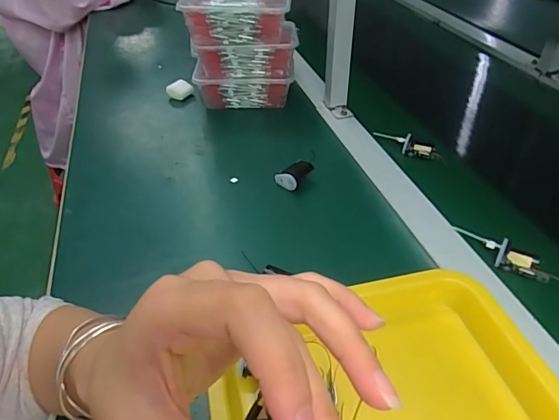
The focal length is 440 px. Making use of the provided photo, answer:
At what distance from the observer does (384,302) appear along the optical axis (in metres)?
0.418

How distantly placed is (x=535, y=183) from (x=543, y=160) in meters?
0.044

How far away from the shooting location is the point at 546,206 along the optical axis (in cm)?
80.4

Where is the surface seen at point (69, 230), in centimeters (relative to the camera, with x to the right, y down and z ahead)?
(-25.4, 2.5, 53.0)

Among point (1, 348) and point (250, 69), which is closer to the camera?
point (1, 348)

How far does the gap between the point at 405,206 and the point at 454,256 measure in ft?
0.317

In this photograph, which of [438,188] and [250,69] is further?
[250,69]

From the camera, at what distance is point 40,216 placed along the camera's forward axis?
1.662 metres

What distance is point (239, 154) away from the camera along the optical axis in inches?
25.86

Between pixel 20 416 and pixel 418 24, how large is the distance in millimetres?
1184

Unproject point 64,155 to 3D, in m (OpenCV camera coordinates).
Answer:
(-0.726, -0.185, 1.480)

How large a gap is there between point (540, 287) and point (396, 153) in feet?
0.882

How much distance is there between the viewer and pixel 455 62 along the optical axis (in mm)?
1079

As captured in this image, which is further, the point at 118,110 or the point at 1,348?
the point at 118,110

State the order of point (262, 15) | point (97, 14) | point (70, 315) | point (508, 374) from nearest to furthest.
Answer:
point (70, 315), point (508, 374), point (262, 15), point (97, 14)

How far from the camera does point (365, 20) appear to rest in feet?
4.453

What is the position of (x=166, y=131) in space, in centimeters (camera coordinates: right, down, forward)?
(-17.7, -12.3, 68.8)

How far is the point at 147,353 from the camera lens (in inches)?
5.69

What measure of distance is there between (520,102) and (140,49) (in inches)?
31.43

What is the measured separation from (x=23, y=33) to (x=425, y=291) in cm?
125.2

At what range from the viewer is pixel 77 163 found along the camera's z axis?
0.611 metres

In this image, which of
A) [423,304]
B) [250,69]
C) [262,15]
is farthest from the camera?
[250,69]

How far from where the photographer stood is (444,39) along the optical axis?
1077 mm
